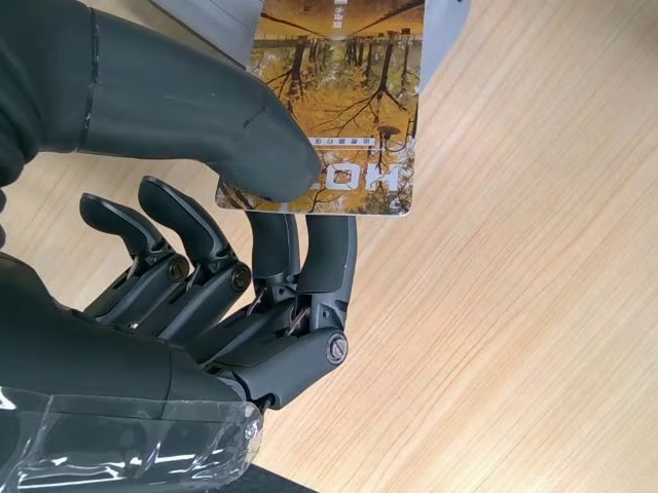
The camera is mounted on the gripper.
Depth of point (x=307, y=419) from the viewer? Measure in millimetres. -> It's roughly 260 mm from the lens.
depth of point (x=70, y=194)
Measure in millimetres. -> Roughly 197 mm from the viewpoint.
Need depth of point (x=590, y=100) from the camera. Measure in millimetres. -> Looks like 261 mm.
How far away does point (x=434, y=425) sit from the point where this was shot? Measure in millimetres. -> Roughly 289 mm.
